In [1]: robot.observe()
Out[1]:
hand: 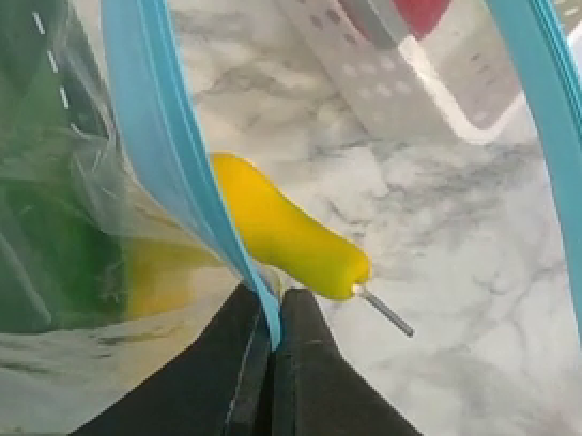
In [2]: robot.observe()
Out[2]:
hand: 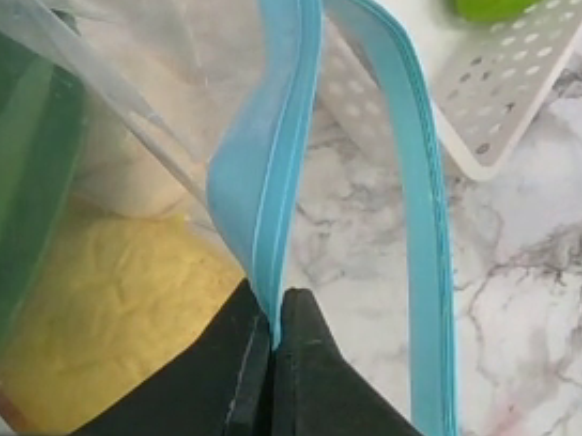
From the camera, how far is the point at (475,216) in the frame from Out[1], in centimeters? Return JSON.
{"value_cm": 49}
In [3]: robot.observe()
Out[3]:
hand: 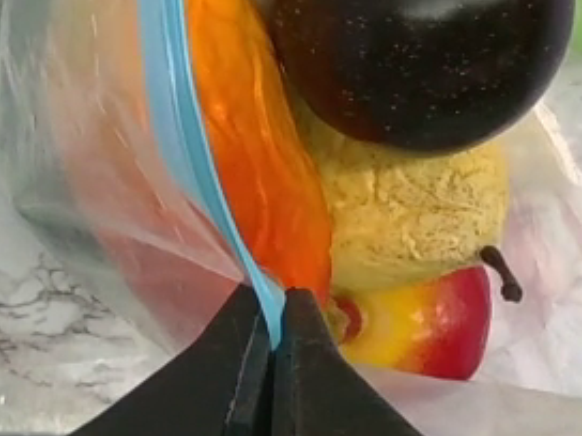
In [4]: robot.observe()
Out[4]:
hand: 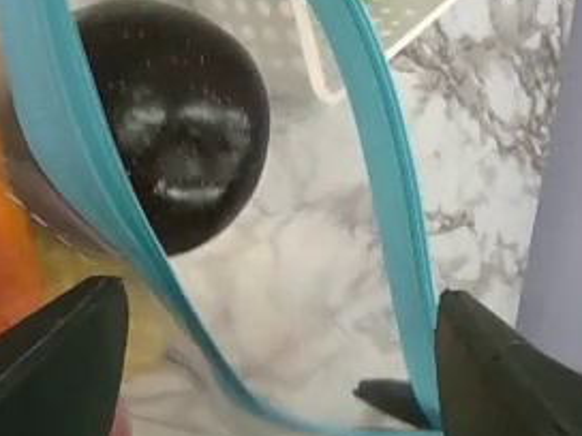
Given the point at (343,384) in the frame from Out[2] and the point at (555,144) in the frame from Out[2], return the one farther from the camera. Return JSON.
{"value": "point at (555,144) in the frame from Out[2]"}
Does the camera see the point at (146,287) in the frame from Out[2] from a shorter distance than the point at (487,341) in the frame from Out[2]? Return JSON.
{"value": true}
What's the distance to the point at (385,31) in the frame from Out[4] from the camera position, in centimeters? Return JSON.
{"value_cm": 48}
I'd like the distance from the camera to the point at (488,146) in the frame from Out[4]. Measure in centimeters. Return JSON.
{"value_cm": 78}
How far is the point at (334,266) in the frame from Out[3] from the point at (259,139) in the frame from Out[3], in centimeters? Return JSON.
{"value_cm": 6}
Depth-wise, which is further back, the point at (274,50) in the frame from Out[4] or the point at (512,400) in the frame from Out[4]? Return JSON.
{"value": "point at (274,50) in the frame from Out[4]"}
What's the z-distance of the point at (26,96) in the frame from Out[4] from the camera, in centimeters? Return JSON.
{"value_cm": 17}
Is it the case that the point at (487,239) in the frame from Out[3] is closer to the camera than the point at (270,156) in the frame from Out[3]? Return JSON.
{"value": false}
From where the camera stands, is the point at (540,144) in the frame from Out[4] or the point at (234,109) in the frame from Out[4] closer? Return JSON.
{"value": "point at (234,109) in the frame from Out[4]"}
